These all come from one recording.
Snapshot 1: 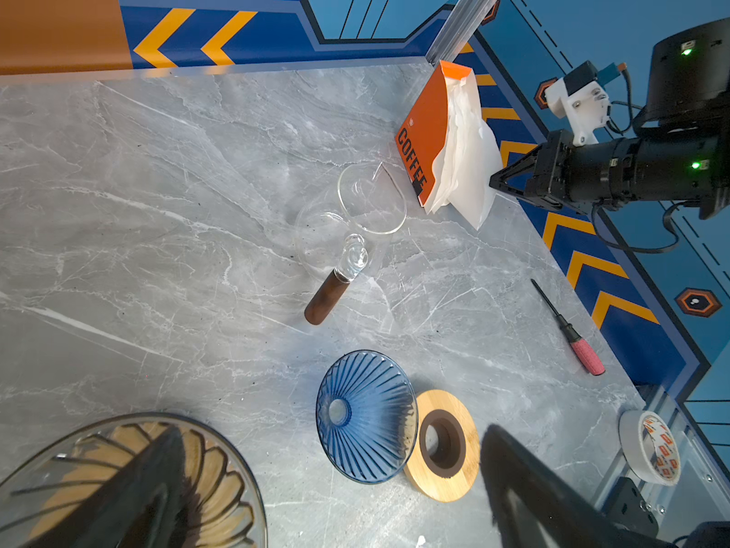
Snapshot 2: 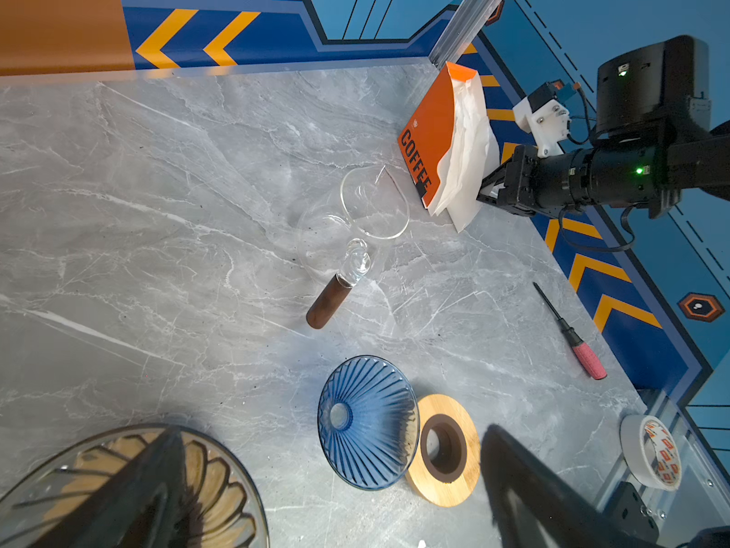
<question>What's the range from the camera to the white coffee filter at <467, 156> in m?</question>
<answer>0.414 m</answer>
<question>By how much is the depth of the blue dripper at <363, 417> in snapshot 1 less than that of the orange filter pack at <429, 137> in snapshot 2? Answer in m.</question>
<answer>0.126 m</answer>
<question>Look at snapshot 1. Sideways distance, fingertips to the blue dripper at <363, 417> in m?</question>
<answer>right: 0.031 m</answer>
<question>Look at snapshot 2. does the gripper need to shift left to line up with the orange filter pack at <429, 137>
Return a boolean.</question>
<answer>false</answer>
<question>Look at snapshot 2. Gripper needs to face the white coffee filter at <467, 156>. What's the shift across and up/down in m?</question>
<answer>right: 0.184 m / up: 0.027 m</answer>
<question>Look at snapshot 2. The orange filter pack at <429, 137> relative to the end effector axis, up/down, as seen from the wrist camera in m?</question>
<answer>up: 0.047 m</answer>
